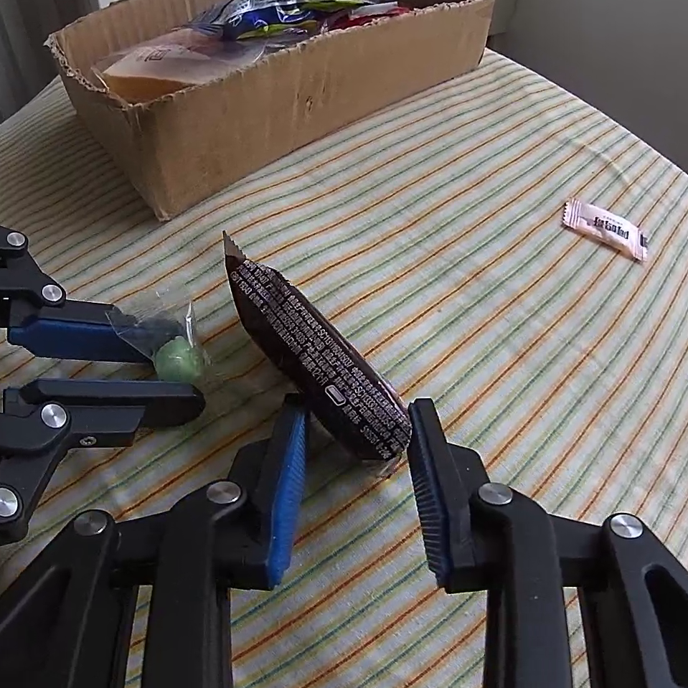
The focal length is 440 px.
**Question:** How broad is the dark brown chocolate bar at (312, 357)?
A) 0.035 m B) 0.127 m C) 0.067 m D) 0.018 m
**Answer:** D

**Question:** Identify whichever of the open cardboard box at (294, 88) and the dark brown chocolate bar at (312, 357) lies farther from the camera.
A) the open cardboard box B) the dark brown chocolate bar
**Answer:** A

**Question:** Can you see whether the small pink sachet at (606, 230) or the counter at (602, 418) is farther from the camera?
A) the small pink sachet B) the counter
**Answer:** A

